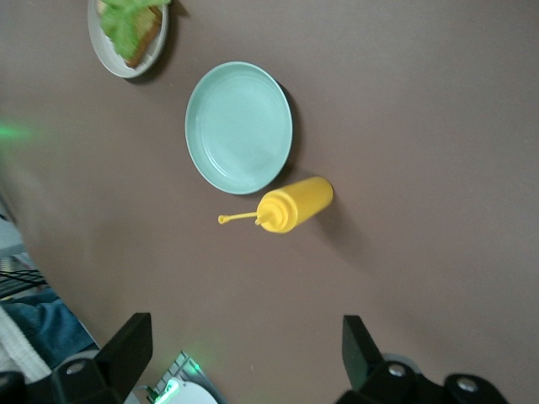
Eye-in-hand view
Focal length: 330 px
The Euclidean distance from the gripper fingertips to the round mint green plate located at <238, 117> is 40.5 centimeters.
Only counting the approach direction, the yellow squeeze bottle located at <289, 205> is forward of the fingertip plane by 19.6 centimeters.
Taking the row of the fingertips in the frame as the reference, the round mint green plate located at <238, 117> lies above it.
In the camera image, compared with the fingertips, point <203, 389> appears lower.
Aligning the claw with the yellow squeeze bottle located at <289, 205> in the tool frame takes 3.2 centimeters to the right and 3.5 centimeters up.
